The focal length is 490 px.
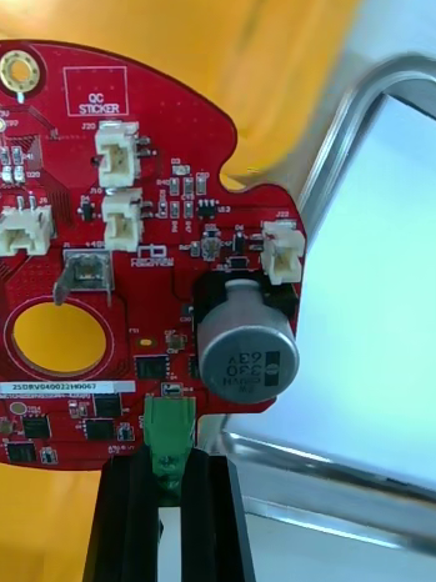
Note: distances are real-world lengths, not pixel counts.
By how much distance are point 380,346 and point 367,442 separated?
6.7 cm

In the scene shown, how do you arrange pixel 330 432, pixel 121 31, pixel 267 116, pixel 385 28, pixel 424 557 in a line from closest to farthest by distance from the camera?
pixel 267 116 → pixel 121 31 → pixel 385 28 → pixel 330 432 → pixel 424 557

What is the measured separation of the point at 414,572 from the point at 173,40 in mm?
394

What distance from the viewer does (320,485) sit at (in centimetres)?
31.8

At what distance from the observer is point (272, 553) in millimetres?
347

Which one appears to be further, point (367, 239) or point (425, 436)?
point (425, 436)

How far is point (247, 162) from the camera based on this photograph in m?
0.187

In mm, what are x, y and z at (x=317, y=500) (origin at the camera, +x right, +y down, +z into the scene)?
(58, 123, 309)

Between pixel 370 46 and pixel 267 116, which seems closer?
pixel 267 116

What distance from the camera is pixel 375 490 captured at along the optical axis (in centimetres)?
33.8

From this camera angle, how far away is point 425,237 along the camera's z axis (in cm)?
29.3

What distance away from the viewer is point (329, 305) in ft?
0.958

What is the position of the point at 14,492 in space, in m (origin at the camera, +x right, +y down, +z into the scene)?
(-0.116, 0.115, 0.282)

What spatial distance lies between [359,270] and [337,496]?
0.461 feet

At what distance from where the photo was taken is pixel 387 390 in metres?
0.322

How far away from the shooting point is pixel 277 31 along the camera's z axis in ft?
0.715

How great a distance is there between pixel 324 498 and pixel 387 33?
10.52 inches
